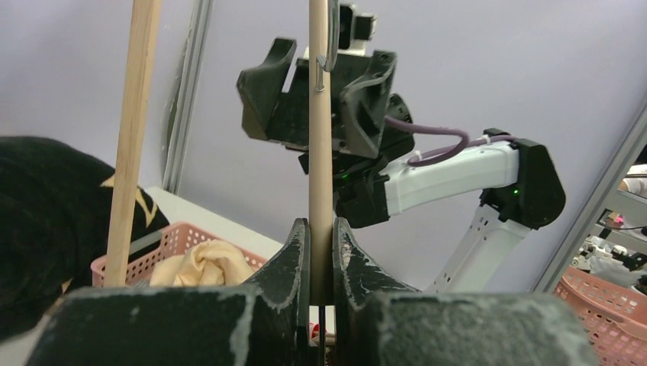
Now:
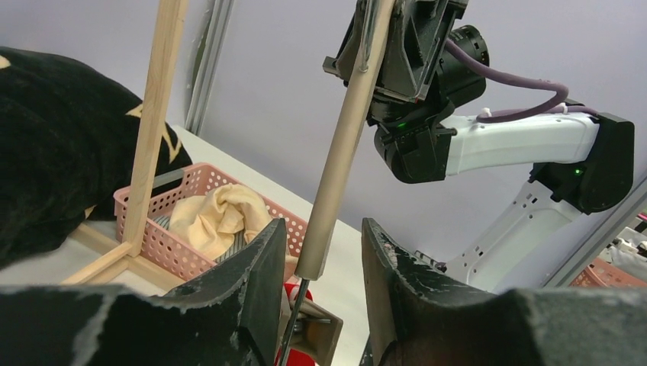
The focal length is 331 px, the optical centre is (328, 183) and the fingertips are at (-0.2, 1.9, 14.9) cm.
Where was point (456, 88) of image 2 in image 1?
[388, 145]
